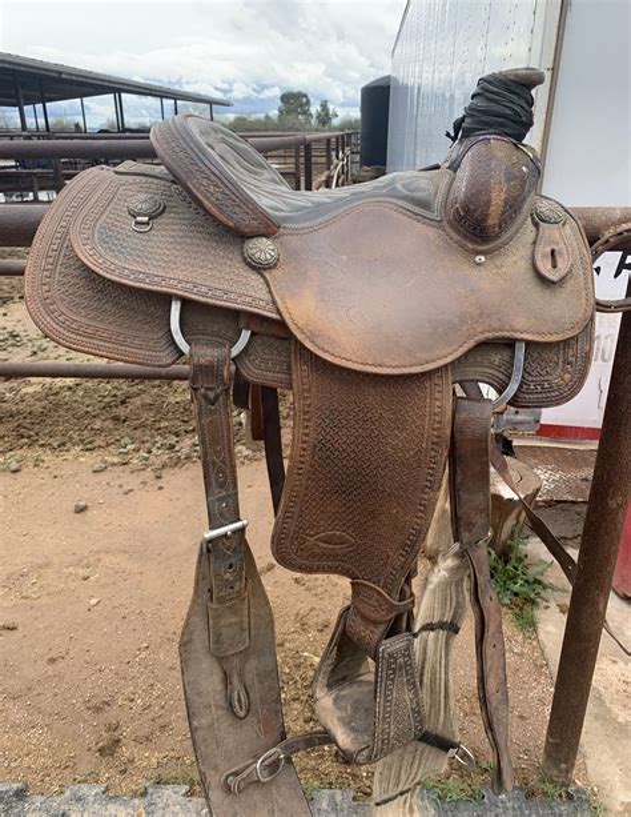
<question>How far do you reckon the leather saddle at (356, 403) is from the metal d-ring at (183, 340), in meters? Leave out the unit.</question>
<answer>0.223</answer>
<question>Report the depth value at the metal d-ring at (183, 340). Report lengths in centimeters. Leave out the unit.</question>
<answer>95.3</answer>
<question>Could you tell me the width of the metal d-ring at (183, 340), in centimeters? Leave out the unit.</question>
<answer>9.5</answer>
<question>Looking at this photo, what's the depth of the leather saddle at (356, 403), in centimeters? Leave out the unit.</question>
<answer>95.2</answer>
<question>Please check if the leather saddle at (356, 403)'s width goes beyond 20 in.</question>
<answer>yes</answer>
